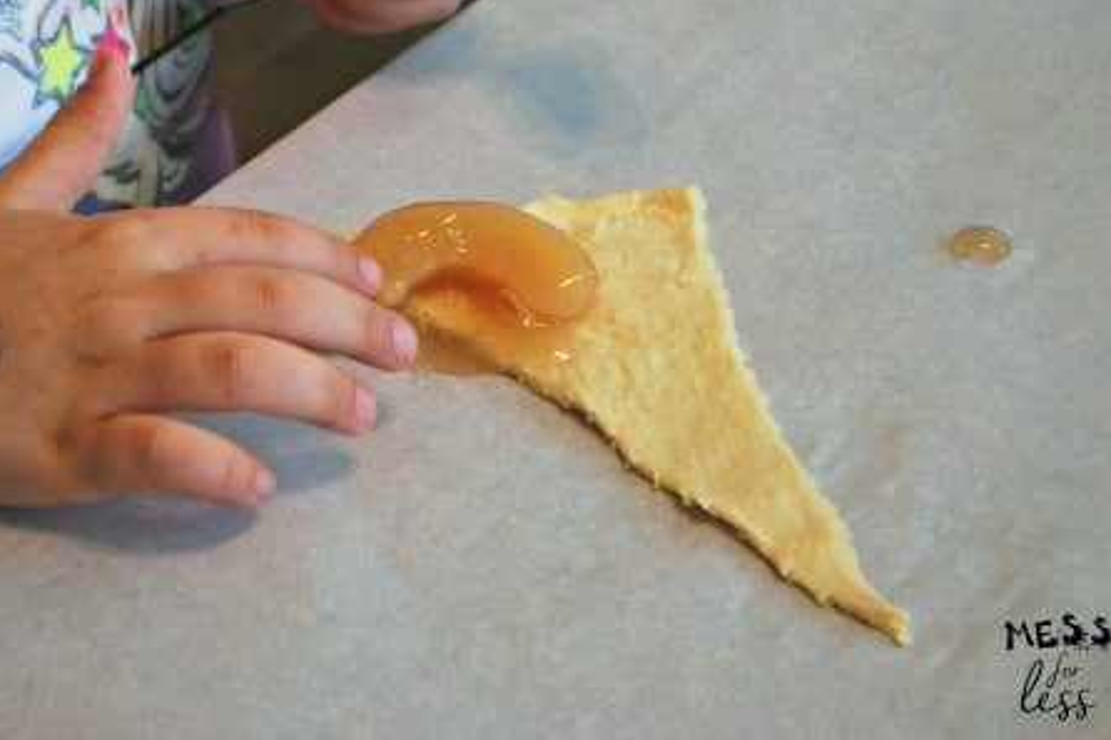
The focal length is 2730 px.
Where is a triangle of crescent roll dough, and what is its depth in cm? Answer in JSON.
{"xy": [686, 392], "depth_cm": 62.9}
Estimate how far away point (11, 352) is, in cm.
59.6
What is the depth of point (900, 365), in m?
0.63
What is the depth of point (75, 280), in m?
0.60
